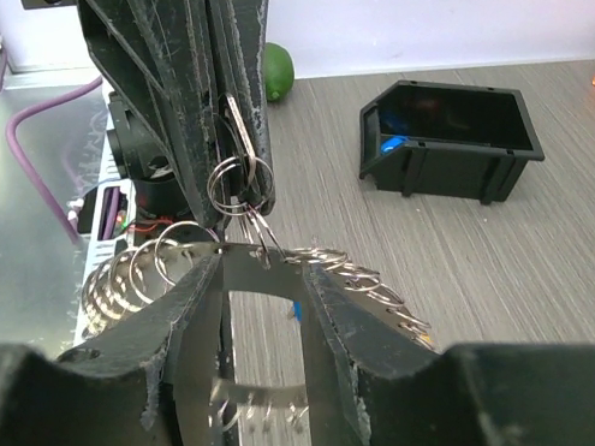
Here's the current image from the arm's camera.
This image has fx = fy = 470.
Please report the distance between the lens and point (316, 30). about 28 inches
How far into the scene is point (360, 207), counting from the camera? about 21 inches
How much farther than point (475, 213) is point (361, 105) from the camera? about 5 inches
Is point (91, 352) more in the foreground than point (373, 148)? yes
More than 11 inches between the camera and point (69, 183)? yes
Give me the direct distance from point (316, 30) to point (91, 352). about 28 inches
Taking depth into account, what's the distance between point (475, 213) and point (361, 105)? about 9 inches
